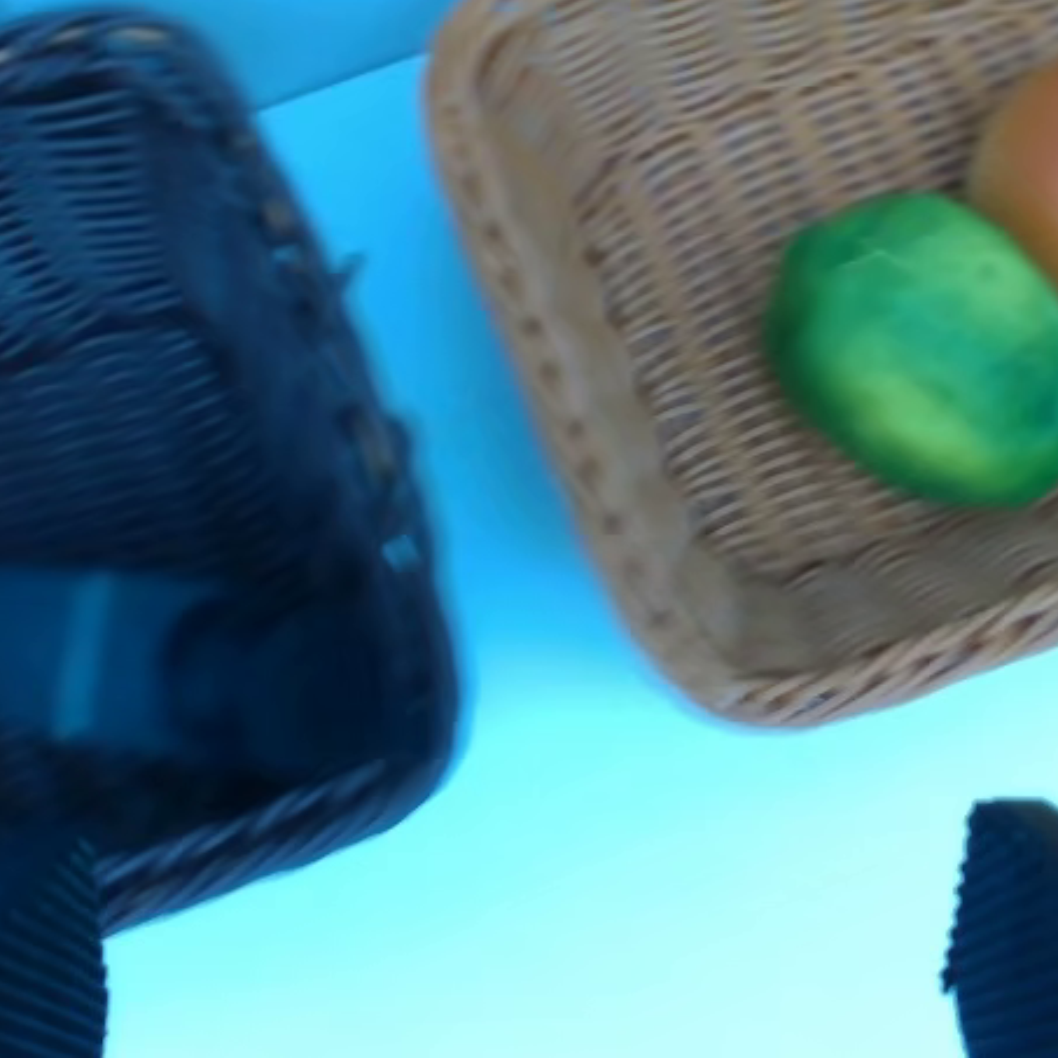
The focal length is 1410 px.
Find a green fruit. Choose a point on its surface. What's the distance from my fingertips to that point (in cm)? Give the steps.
Where the fingertips would meet: at (533, 853), depth ≈ 12.4 cm
Green fruit: at (926, 344), depth ≈ 32.0 cm
Ahead = object depth - fingertip depth = 32.0 - 12.4 = 19.6 cm
Right of the fingertips ≈ 9.4 cm
Down from the fingertips ≈ -6.7 cm
Straight-line distance = sqrt(ahead^2 + right^2 + down^2) = sqrt(19.6^2 + 9.4^2 + (-6.7)^2) = 22.7 cm
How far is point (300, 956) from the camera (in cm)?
37.3
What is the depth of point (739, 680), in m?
0.317
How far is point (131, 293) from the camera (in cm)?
38.6
